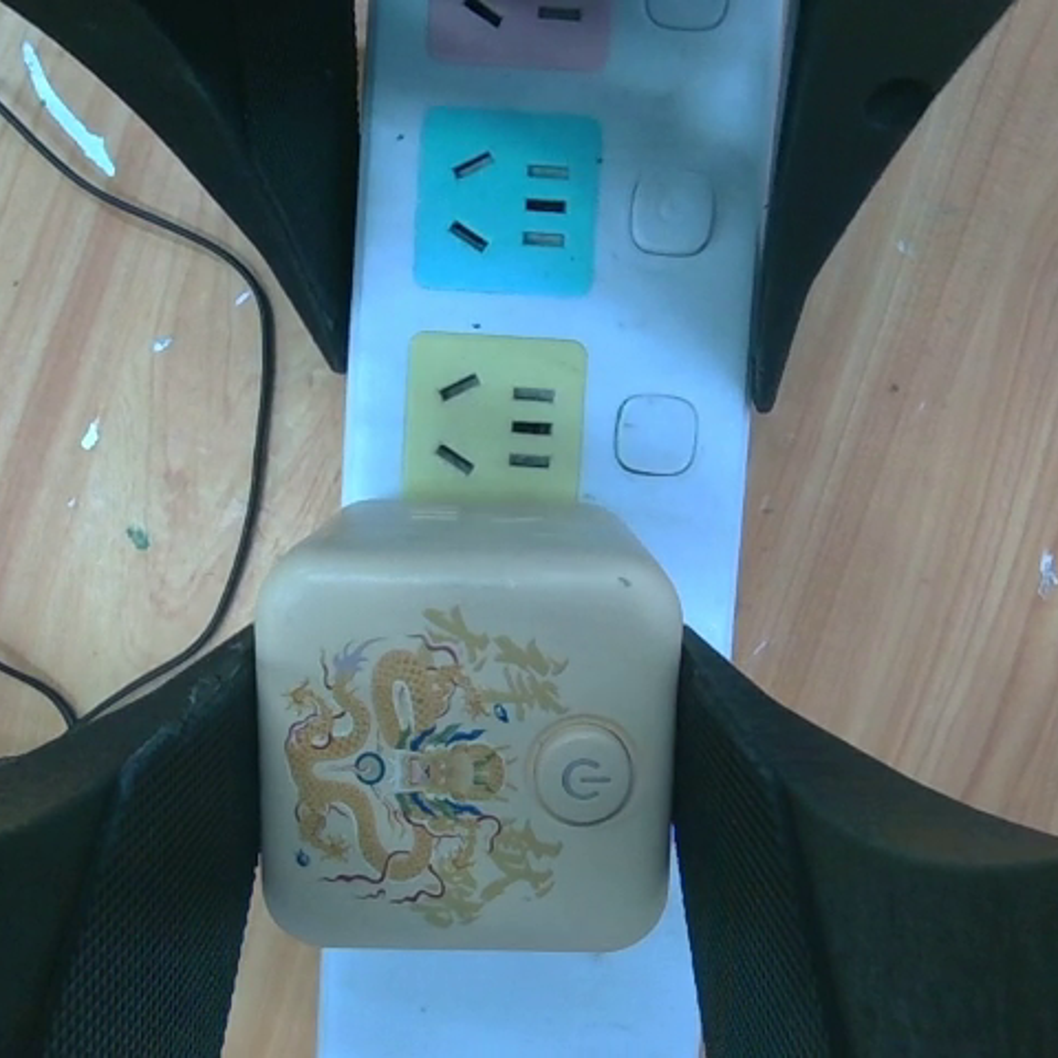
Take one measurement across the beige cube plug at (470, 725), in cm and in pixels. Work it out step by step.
Physical size ~ 5.4 cm
Endpoints: (261, 722), (673, 729)
Apparent size = sqrt((673 - 261)**2 + (729 - 722)**2) = 412 px
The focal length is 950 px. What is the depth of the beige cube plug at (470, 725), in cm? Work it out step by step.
Distance from the camera = focal length * physical size / apparent size = 950 * 5.4 / 412 = 12.5 cm
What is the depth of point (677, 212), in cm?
17.6
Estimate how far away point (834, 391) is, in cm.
21.1
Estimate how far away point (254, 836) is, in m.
0.130
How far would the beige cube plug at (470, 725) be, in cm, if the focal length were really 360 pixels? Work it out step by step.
Distance from the camera = focal length * physical size / apparent size = 360 * 5.4 / 412 = 4.7 cm
